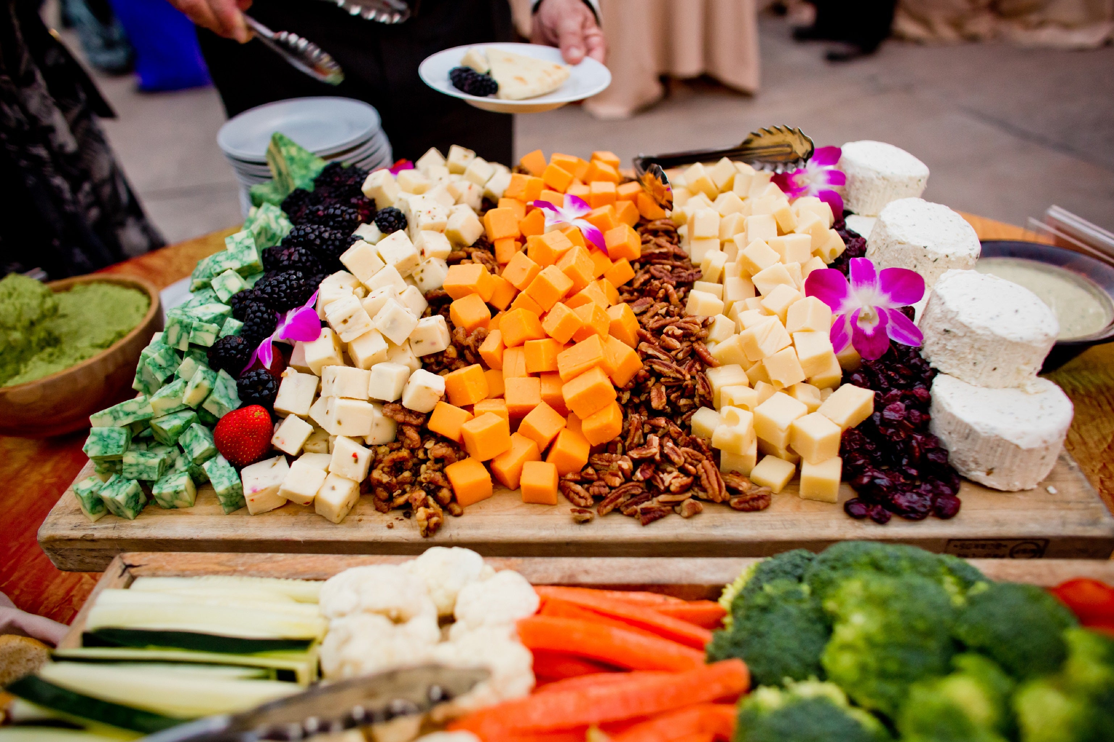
State how much farther from the camera the spot at pixel 929,389 is than the cauliflower floret at 376,644.
[a] 10.5 cm
[b] 18.6 cm
Answer: [a] 10.5 cm
Which one is more distant from the lens: the metal serving tongs at 748,151 or the herb-crusted cheese round at 1000,430?
[a] the metal serving tongs
[b] the herb-crusted cheese round
Answer: [a] the metal serving tongs
Would you say the carrot stick at 607,702 or the white plate held in hand is farther from the camera?
[a] the white plate held in hand
[b] the carrot stick
Answer: [a] the white plate held in hand
Tell me the distance between the broccoli floret at 891,566 and the herb-crusted cheese round at 1000,430.
[a] 21.7 cm
[b] 41.6 cm
[c] 11.3 cm
Answer: [c] 11.3 cm
what is distance of the spot at pixel 689,500 to the camera
[a] 17.5 cm
[b] 39.4 cm
[c] 26.2 cm
[d] 59.2 cm
Answer: [b] 39.4 cm
how far is it the carrot stick at 607,702 to the metal serving tongs at 748,151
[a] 26.0 cm
[b] 64.2 cm
[c] 40.9 cm
[d] 16.6 cm
Answer: [c] 40.9 cm
Depth estimate for the broccoli floret at 891,566, please.
[a] 14.3 cm
[b] 21.3 cm
[c] 31.7 cm
[d] 9.6 cm
Answer: [c] 31.7 cm
What's the z-distance of the spot at pixel 763,527 from the camera?
[a] 143.2 cm
[b] 38.4 cm
[c] 74.2 cm
Answer: [b] 38.4 cm
